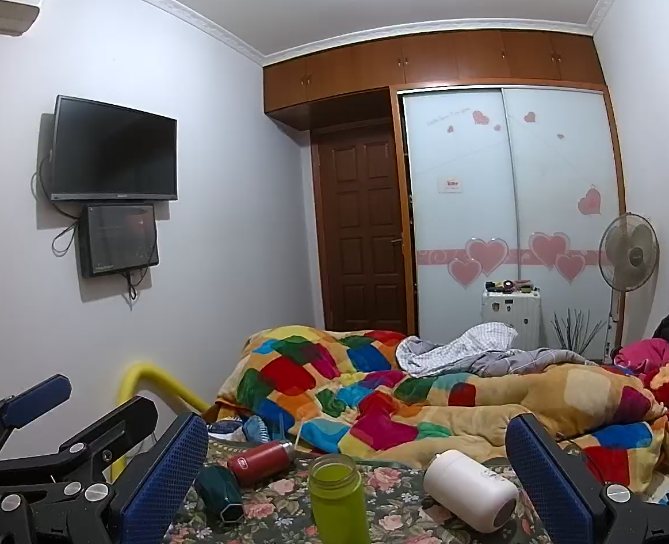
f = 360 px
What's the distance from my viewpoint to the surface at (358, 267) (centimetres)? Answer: Roughly 314.9cm
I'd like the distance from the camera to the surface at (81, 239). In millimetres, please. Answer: Roughly 1163mm
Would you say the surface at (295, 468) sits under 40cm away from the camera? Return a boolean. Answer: False
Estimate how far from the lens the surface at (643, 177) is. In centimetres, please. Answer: Roughly 143.9cm
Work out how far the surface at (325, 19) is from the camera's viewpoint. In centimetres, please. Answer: Roughly 201.4cm
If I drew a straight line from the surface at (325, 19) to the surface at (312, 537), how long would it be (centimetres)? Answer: Roughly 268.1cm
